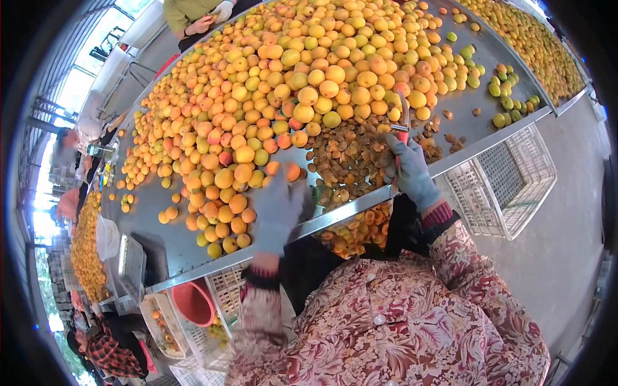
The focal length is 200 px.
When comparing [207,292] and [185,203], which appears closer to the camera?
[185,203]

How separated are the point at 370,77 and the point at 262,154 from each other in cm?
31.0

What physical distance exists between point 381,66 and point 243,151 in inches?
14.82

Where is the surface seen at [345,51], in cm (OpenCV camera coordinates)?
(7.2, -38.2, 37.9)

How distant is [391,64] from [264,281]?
0.537 m

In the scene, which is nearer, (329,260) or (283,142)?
(283,142)

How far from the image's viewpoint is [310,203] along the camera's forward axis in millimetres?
445

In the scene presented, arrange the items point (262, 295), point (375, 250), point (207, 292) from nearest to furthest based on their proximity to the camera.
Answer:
1. point (262, 295)
2. point (375, 250)
3. point (207, 292)

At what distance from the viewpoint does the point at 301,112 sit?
15.81 inches

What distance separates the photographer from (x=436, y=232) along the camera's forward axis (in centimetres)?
27.6

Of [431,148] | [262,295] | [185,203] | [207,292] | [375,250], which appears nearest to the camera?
[262,295]

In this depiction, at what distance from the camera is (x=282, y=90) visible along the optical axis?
1.339ft

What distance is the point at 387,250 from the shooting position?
463 millimetres

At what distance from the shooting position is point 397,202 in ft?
1.546

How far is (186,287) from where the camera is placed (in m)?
0.667

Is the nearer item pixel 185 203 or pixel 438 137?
pixel 438 137

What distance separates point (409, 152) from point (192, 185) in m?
0.472

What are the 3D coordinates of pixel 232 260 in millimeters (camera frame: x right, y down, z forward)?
(-195, 126, 418)

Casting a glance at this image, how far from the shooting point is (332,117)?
1.365 ft

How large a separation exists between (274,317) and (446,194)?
2.528 feet

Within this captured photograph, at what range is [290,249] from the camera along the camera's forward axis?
1.441ft

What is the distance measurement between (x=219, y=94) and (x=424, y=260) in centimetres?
66.4

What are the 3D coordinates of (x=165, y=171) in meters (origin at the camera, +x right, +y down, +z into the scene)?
(-0.517, -0.119, 0.530)
